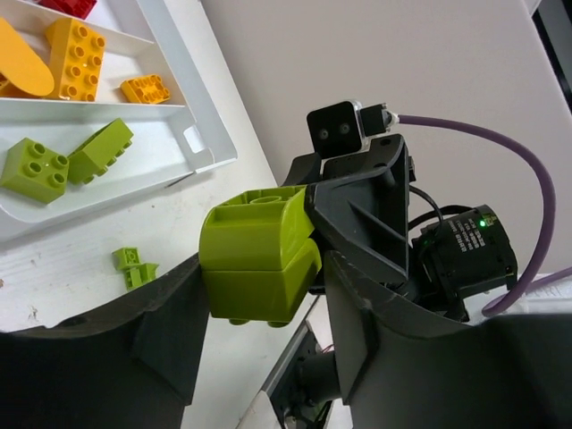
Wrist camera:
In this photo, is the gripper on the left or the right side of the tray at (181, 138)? Right.
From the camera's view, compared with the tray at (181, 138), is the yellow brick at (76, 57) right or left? Left.
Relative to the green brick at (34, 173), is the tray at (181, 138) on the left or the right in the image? Right.
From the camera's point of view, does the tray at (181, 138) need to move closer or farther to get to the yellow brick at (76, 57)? Closer.
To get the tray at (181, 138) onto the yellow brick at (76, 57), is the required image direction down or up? Up.
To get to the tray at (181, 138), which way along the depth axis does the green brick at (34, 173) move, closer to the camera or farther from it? Farther.
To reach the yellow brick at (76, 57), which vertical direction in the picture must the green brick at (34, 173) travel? Up.
